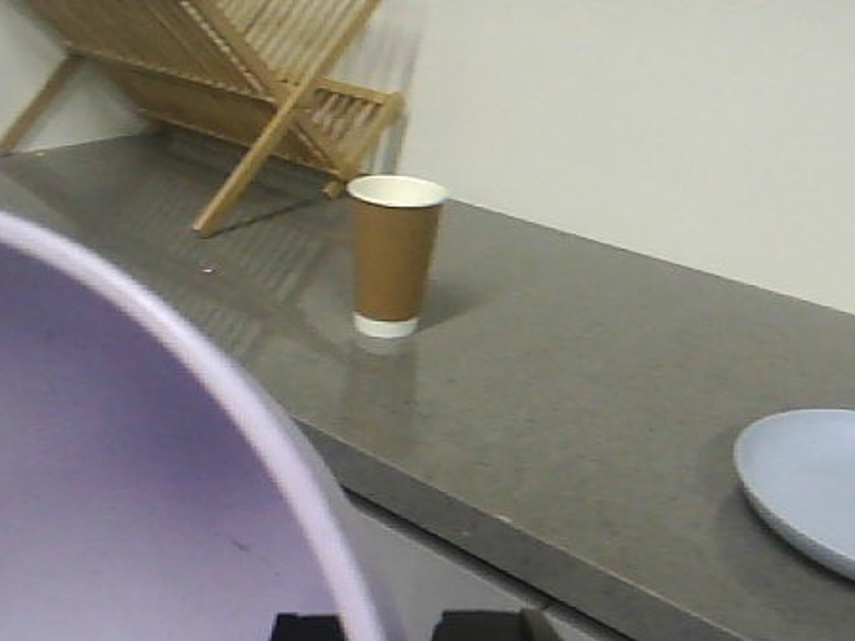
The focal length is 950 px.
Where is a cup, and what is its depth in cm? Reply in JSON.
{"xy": [396, 209], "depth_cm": 81.9}
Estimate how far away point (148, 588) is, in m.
0.15
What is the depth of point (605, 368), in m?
0.87
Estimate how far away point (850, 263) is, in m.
1.04
